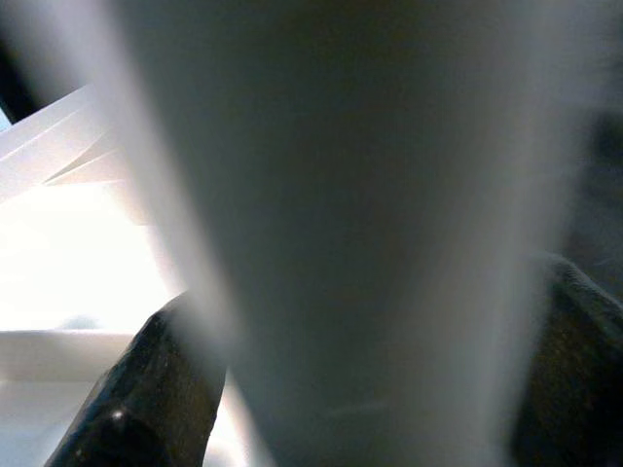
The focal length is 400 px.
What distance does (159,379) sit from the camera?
63 millimetres

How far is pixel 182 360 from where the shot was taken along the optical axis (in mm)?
72

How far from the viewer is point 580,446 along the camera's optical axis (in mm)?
65

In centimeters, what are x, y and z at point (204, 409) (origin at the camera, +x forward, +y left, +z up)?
(7.7, 2.1, -3.5)

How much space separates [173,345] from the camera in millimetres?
70

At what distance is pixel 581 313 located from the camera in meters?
0.07

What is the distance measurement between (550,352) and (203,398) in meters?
0.07

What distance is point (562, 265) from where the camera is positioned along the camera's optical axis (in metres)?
0.07

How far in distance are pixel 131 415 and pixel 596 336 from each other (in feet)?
0.24

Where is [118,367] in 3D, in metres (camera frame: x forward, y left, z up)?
(0.063, 0.031, -0.022)

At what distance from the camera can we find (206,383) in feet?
0.26

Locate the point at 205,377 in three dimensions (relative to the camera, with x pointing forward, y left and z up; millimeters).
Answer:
(79, 21, -30)

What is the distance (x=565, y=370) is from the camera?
0.07 meters

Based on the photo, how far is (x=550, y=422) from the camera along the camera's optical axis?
0.07m

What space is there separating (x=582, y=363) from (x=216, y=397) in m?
0.07
